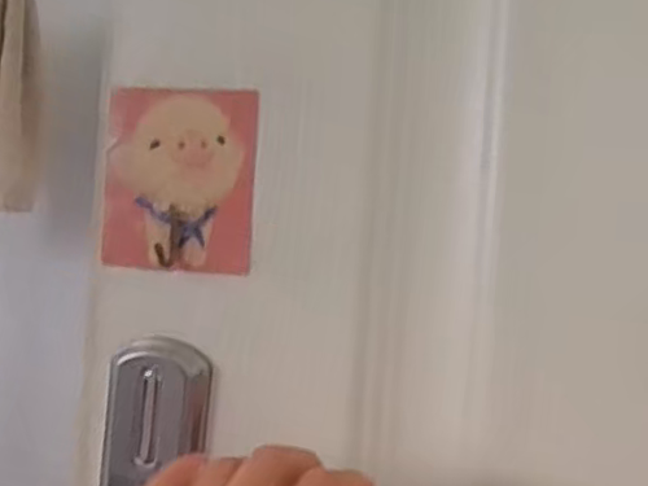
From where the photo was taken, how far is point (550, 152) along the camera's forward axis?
30.4 centimetres

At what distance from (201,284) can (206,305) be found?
1.0 cm

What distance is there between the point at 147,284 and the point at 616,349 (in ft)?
0.713

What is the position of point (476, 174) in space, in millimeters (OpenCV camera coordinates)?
(68, -30, 315)

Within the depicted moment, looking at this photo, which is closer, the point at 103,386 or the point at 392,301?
the point at 392,301

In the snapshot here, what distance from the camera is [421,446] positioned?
0.323 meters

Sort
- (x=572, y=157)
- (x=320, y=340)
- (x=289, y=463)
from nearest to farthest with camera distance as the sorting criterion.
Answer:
(x=289, y=463), (x=572, y=157), (x=320, y=340)

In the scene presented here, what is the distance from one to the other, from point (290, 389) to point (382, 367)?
44mm

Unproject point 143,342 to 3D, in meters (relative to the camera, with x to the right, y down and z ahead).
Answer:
(-0.084, 0.047, 0.356)

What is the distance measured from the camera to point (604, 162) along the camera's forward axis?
0.966ft

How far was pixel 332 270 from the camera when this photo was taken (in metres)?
0.335

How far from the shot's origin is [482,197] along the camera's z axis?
31.4 cm

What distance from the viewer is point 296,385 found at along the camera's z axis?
0.339 m

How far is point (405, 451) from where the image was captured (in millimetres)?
325

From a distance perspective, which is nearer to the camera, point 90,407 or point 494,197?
point 494,197

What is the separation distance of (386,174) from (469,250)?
0.051 meters

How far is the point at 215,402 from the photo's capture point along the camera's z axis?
0.348 m

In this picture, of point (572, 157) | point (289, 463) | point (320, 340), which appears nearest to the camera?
point (289, 463)

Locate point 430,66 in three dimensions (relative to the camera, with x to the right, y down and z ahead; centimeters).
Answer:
(4.9, -7.9, 32.4)

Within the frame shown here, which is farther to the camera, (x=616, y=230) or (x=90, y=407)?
(x=90, y=407)

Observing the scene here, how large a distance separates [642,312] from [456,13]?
6.06 inches

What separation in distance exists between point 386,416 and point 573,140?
0.148 metres

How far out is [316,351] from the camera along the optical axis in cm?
33.8
